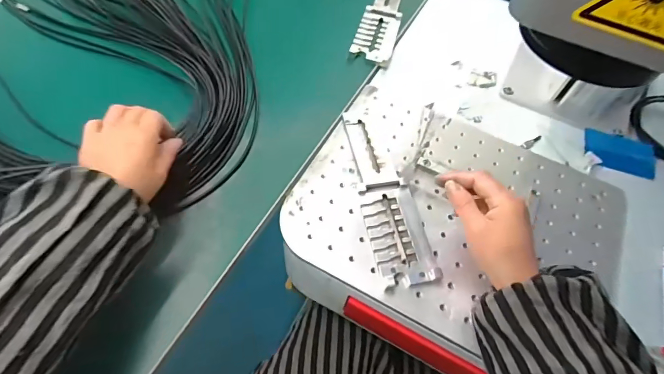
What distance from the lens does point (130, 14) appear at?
56.9 cm

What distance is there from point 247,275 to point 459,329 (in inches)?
11.94

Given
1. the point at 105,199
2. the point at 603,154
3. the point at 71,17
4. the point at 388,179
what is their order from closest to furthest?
1. the point at 105,199
2. the point at 388,179
3. the point at 603,154
4. the point at 71,17

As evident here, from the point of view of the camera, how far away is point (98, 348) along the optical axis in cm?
35.4

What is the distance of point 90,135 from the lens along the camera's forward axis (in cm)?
34.8

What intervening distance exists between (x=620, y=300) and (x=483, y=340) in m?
0.18

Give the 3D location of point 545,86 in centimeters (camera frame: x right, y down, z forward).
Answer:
(30.0, -14.1, 55.2)

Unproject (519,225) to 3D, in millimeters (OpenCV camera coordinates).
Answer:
(160, 33, 337)

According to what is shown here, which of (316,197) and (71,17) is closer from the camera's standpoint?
(316,197)

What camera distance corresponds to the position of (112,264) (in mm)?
296

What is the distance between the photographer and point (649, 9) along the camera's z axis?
0.16m

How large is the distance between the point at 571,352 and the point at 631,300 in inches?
6.68

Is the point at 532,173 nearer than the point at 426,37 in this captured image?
Yes

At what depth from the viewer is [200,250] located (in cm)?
40.6

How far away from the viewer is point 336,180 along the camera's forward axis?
0.46m

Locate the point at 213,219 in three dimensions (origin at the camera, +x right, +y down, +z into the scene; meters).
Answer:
(-0.130, 0.035, 0.419)

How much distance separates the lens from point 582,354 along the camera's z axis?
303 millimetres

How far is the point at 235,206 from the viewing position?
0.43 meters

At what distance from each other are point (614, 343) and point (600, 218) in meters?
0.18

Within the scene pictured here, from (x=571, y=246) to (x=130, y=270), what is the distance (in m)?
0.44

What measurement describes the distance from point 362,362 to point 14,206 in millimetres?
411

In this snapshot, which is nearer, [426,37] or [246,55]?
[246,55]

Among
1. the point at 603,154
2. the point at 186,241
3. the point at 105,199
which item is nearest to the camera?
the point at 105,199
